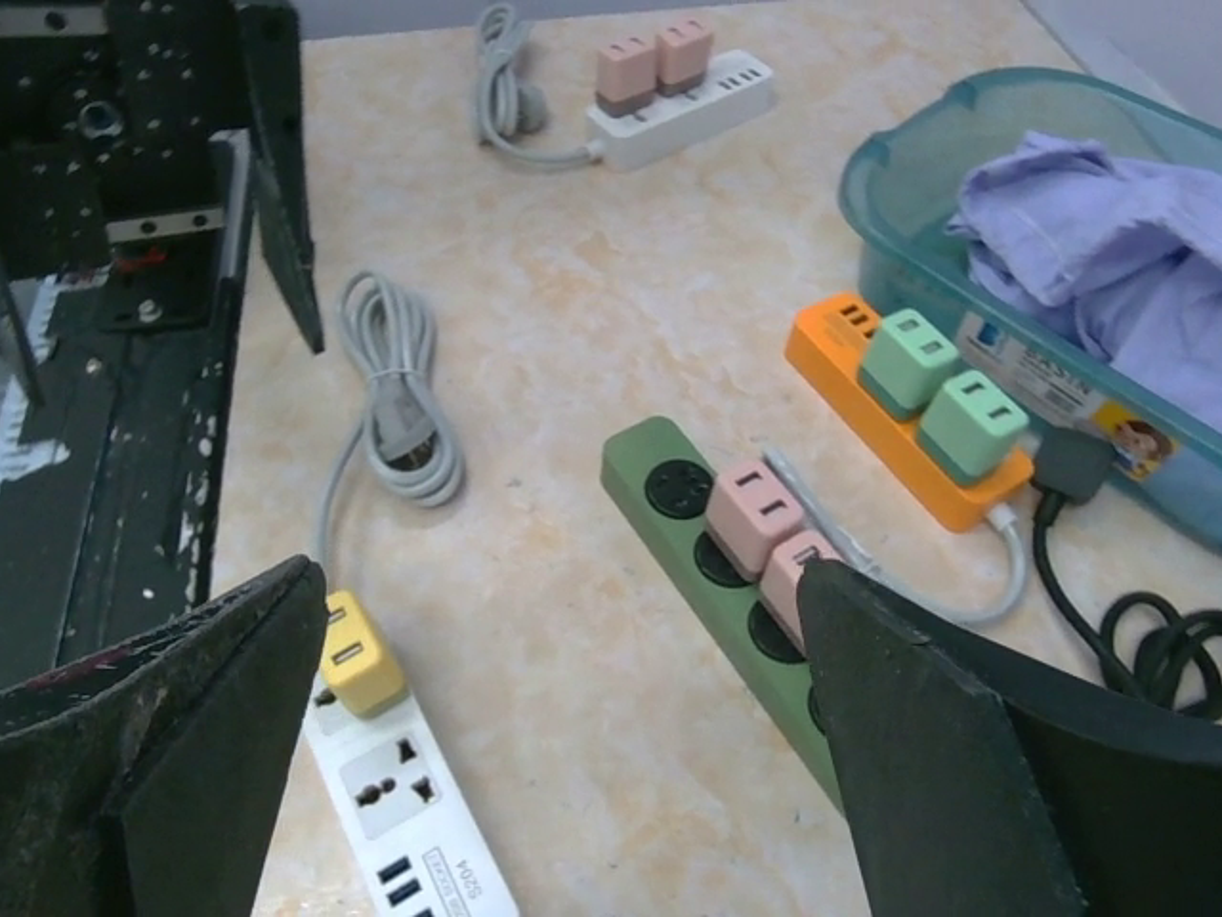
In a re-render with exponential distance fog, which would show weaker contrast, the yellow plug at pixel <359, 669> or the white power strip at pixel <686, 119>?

the white power strip

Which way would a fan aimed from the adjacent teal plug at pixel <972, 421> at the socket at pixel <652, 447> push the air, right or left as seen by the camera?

left

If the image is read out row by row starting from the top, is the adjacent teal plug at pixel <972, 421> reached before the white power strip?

no

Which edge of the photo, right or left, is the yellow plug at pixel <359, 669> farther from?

right

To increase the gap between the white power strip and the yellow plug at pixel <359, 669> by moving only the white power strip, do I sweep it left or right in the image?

right

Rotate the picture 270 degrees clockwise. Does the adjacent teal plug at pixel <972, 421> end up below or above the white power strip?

above

